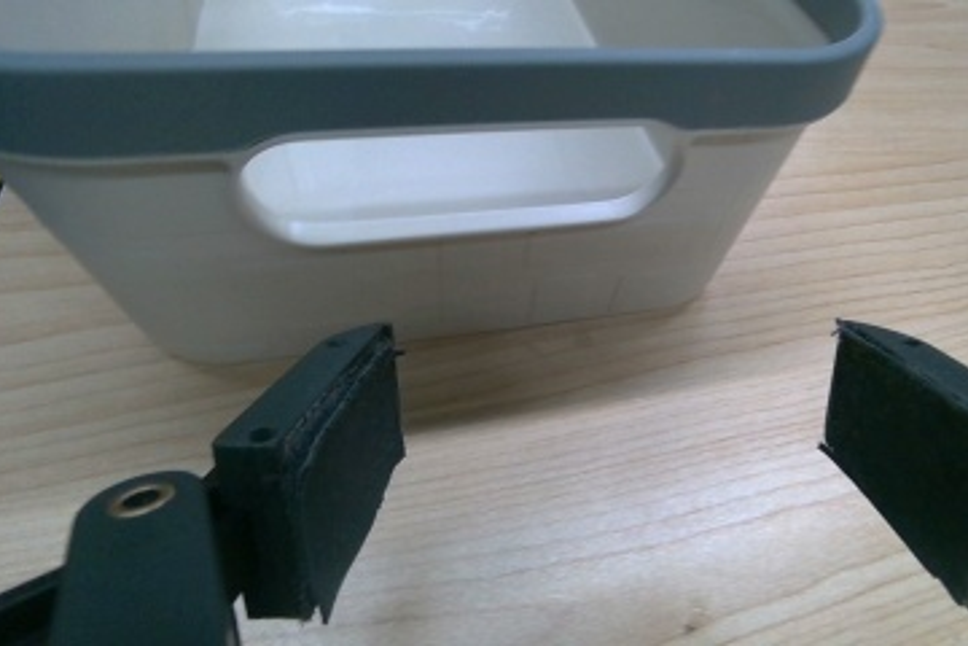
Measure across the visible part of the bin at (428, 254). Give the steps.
Real size ≈ 15.3 cm
Edge pixels: (6, 181), (770, 181)
Size in pixels = 770 - 6 = 764 px
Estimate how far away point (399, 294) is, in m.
0.145
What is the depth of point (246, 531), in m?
0.065
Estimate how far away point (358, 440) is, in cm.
8.2
